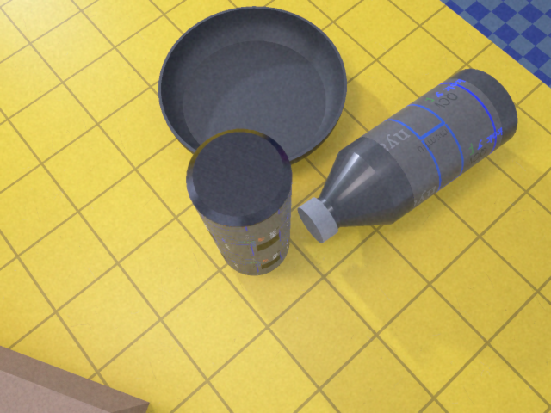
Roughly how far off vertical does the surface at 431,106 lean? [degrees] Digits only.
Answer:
63
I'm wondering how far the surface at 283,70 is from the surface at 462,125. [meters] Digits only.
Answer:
0.161
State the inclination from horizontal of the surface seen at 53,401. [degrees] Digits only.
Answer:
0
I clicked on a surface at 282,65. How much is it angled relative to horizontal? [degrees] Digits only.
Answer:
0
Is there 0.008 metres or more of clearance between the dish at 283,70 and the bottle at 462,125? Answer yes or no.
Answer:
Yes
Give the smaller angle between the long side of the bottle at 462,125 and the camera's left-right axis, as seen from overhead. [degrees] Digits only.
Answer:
35
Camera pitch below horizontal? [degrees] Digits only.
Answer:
71
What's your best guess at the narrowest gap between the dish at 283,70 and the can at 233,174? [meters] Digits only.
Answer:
0.022
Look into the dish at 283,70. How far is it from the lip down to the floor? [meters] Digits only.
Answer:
0.026
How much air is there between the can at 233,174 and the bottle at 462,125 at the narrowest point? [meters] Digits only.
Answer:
0.009
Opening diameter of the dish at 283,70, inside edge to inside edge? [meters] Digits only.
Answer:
0.145
